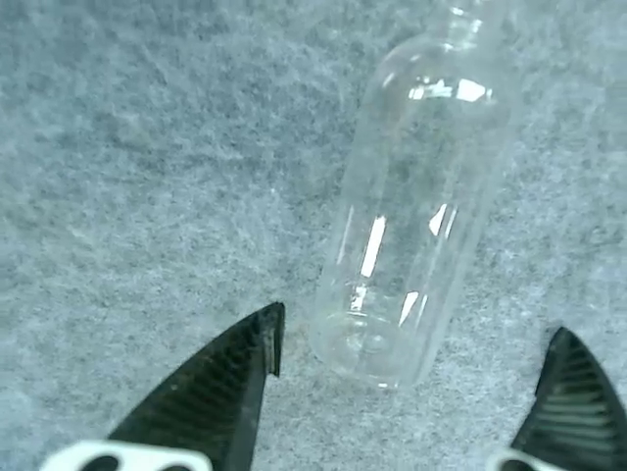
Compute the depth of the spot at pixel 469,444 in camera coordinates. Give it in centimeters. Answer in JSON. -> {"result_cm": 18.3}
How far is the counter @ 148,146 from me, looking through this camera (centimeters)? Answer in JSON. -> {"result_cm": 14.0}
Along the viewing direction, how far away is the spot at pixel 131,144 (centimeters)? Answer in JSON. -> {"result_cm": 13.9}
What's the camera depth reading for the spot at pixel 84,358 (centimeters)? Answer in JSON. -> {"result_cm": 16.5}
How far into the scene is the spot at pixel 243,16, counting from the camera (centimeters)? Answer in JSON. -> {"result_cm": 12.9}
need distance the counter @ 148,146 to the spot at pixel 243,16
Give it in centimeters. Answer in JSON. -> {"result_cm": 4.9}
